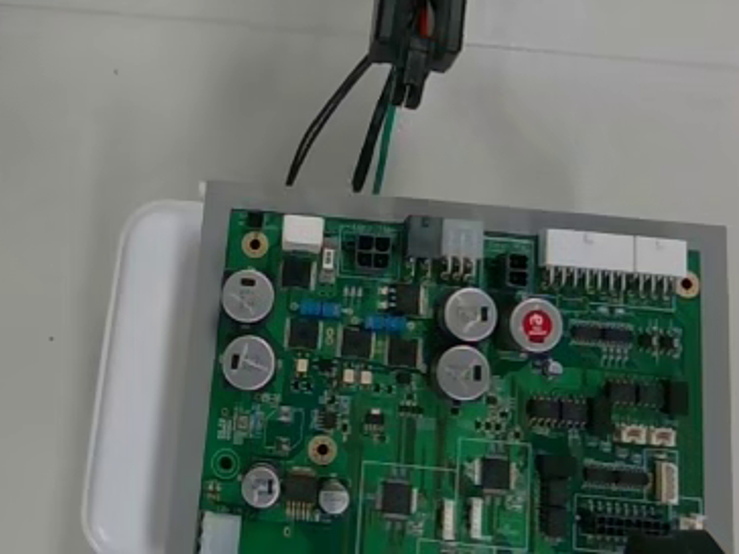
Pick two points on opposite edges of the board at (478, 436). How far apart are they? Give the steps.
True size ≈ 16.9 cm
Edges: (209, 410), (702, 458)
Size in the image = √((702 - 209)² + (458 - 410)²) = 495 px
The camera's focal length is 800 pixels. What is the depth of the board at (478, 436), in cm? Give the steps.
Distance from the camera = focal length · true size / size in the image = 800 · 16.9 / 495 = 27.3 cm
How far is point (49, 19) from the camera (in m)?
0.478
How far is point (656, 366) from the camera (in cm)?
27.6
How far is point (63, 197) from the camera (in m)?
0.451
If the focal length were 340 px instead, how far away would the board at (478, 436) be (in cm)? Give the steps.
Distance from the camera = focal length · true size / size in the image = 340 · 16.9 / 495 = 11.6 cm
